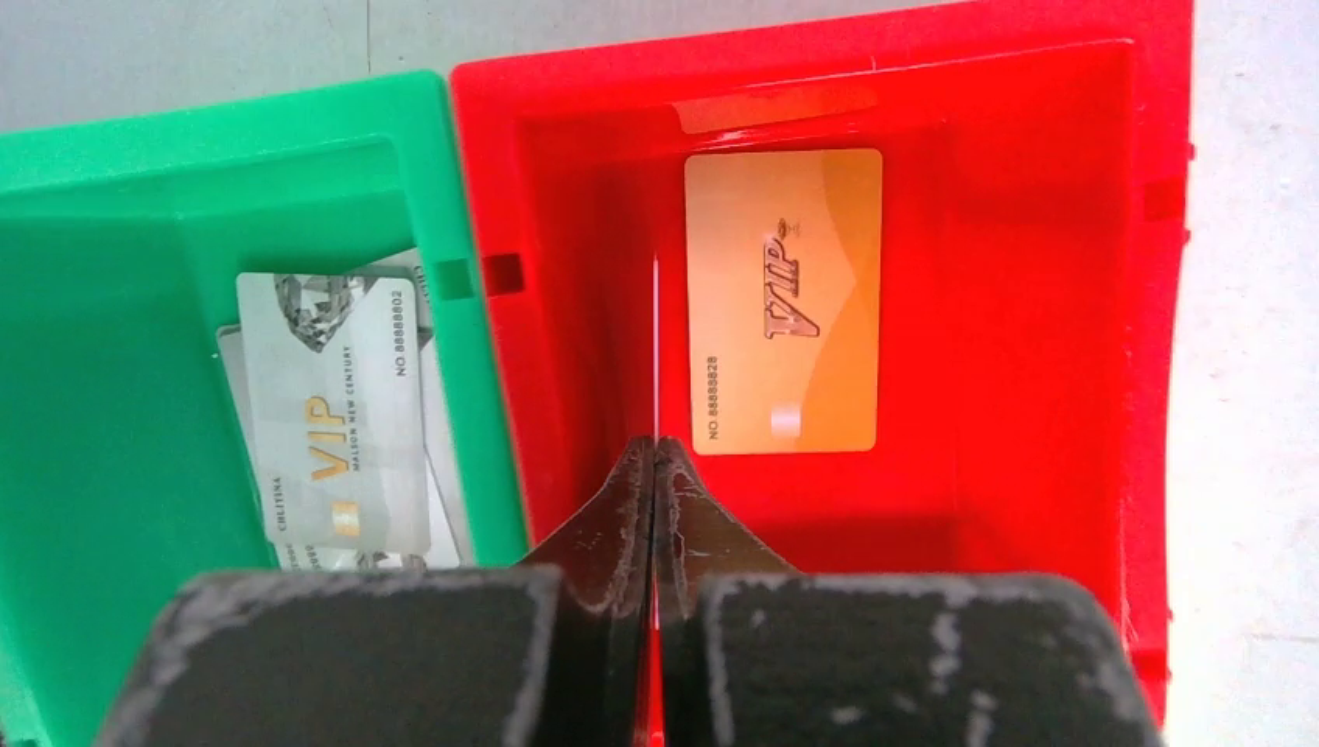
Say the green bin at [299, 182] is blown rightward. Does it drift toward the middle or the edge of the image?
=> the middle
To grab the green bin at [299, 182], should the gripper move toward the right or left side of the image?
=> left
